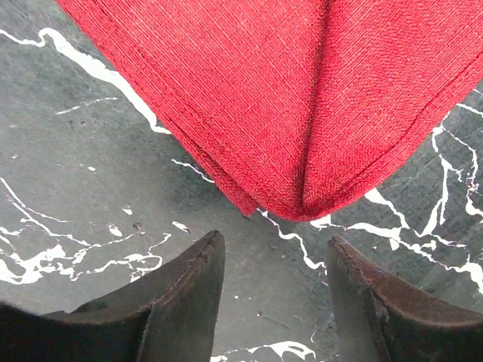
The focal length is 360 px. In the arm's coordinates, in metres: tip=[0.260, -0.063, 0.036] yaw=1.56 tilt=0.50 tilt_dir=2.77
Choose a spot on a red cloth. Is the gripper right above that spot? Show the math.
Red cloth: at (299, 84)
Where the gripper would land: (265, 214)
Gap right in the picture ≈ 0.013 m
Gap up in the picture ≈ 0.060 m
Picture right, in the arm's axes = (cos(yaw), sin(yaw)) = (cos(1.56), sin(1.56)) = (0.011, 1.000)
Picture up, in the arm's axes = (-sin(yaw), cos(yaw)) = (-1.000, 0.011)
Move = gap right × picture right + gap up × picture up = 0.013 × (0.011, 1.000) + 0.060 × (-1.000, 0.011) = (-0.060, 0.014) m
Target = tip + move = (0.260, -0.063) + (-0.060, 0.014) = (0.200, -0.049) m
Distance to move = √((-0.060)² + 0.014²) = 0.062 m
Lined up (within 0.02 m)? 0.062 ≥ 0.02, so no
